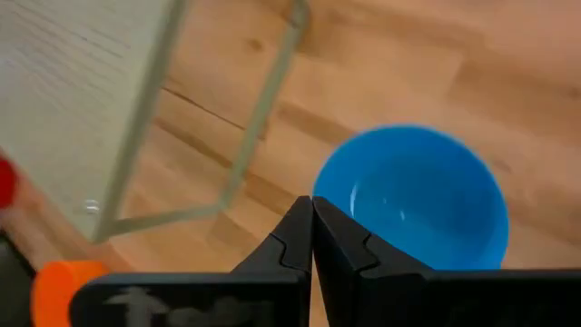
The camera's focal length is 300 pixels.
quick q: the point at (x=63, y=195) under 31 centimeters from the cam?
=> No.
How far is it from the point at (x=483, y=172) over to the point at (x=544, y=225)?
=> About 4.8 centimeters.
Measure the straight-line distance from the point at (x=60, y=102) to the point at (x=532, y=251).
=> About 59.0 centimeters.
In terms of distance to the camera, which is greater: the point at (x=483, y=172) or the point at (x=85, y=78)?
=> The point at (x=85, y=78).
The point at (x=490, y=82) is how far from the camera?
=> About 20.2 centimeters.
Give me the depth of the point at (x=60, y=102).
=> About 45.0 centimeters.
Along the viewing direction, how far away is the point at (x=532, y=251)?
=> About 18.8 centimeters.
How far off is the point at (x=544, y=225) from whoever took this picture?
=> About 18.6 centimeters.
